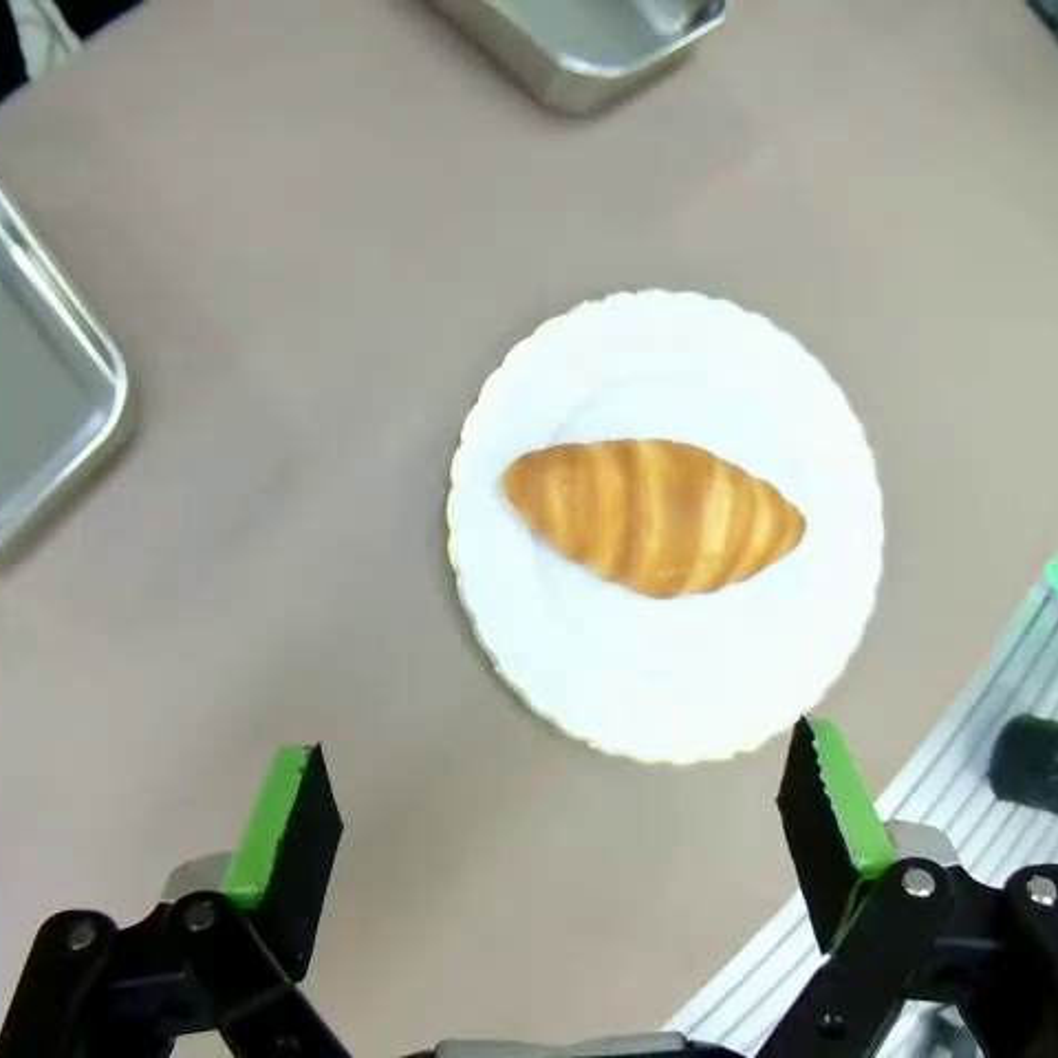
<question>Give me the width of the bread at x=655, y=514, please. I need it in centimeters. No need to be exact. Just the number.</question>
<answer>7</answer>
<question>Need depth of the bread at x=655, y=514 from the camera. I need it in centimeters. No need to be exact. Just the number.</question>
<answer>33</answer>
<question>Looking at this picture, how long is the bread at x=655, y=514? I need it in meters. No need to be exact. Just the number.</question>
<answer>0.12</answer>
